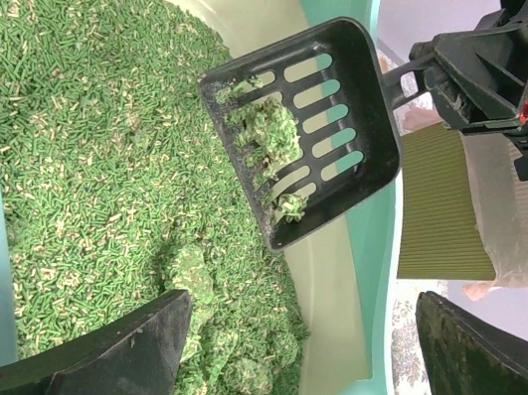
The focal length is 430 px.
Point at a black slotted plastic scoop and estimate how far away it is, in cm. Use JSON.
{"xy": [364, 159], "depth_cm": 27.9}
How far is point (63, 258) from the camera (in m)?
0.261
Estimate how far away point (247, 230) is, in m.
0.382
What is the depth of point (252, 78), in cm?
22.2
